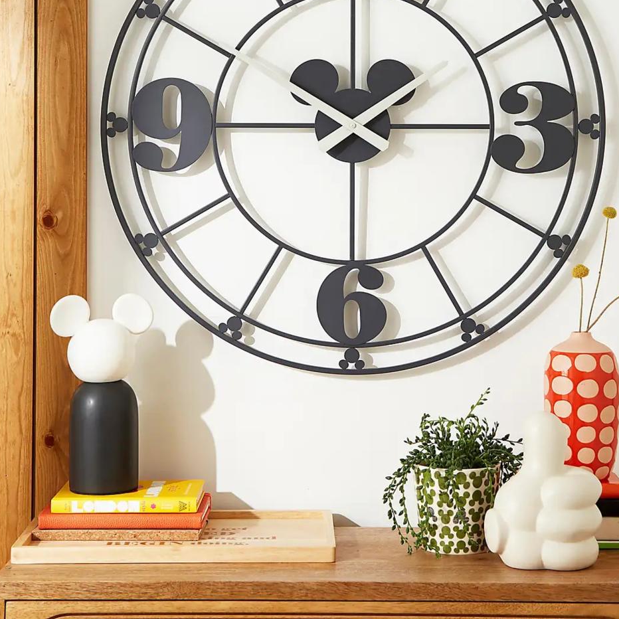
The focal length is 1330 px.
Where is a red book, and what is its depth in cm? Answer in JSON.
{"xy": [127, 521], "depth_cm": 173.3}
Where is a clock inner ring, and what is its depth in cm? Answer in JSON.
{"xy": [337, 149], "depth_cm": 189.1}
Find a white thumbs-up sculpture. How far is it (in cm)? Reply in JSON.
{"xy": [545, 505], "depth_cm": 166.3}
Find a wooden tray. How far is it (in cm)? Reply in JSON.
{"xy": [208, 547], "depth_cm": 171.2}
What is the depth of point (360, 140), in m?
1.887
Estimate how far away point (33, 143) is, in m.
1.874
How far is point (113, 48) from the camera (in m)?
1.907
